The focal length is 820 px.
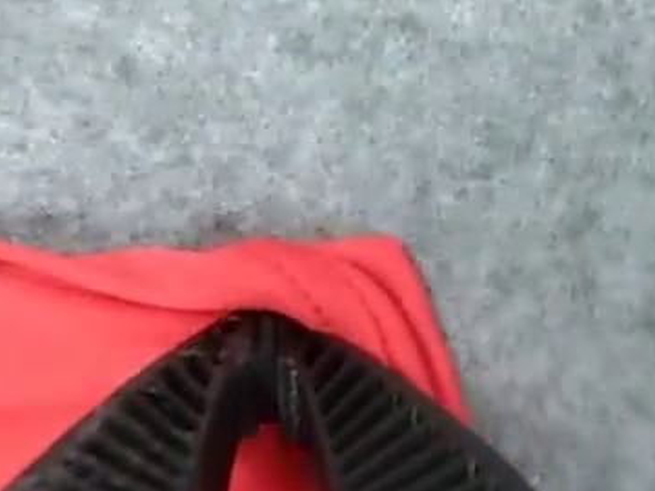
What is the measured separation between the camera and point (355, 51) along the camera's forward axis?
0.376 ft

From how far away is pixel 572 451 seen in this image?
125 millimetres

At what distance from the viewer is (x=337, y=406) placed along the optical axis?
11.0cm

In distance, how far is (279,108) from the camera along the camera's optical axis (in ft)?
0.382

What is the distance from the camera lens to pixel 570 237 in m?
0.118

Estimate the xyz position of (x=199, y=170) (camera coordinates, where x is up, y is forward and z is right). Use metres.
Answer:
(0.011, 0.119, -0.018)

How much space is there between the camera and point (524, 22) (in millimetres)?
113

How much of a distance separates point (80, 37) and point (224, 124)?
0.92 inches

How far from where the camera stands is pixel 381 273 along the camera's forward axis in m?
0.118

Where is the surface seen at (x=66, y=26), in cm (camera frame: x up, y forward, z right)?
(3.1, 11.6, -3.7)

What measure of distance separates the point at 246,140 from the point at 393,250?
0.026m

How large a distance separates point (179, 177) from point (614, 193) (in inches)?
2.44

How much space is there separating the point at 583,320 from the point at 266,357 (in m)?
0.046

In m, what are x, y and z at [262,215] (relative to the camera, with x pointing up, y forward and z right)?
(0.004, 0.120, -0.009)

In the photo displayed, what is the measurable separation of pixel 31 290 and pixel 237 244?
0.097ft

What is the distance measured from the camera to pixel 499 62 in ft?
0.375

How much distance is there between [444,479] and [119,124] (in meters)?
0.066

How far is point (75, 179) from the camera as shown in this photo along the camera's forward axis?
0.120 metres
